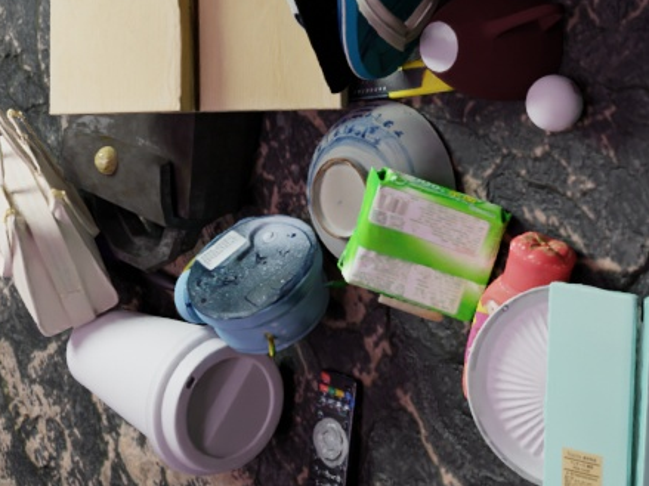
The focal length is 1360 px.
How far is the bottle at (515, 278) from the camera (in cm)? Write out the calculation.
Opposite edges: (575, 251), (461, 385)
Real size parallel to the image plane: about 12.8 cm
Size in pixels = sqrt((575 - 461)^2 + (385 - 251)^2) = 176 px
Distance = focal length * real size / size in pixels = 1360 * 12.8 / 176 = 98.9 cm
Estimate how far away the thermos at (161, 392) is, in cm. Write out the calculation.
Opposite edges: (67, 339), (272, 437)
Real size parallel to the image plane: about 20.6 cm
Size in pixels = sqrt((272 - 67)^2 + (437 - 339)^2) = 227 px
Distance = focal length * real size / size in pixels = 1360 * 20.6 / 227 = 123.4 cm
